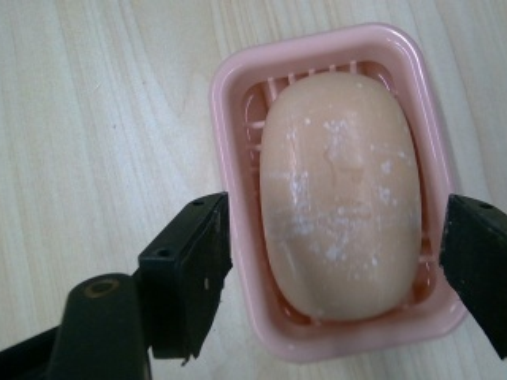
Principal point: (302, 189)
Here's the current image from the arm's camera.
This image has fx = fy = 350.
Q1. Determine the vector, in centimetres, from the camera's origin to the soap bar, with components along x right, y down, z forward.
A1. (1.3, 0.4, 11.8)

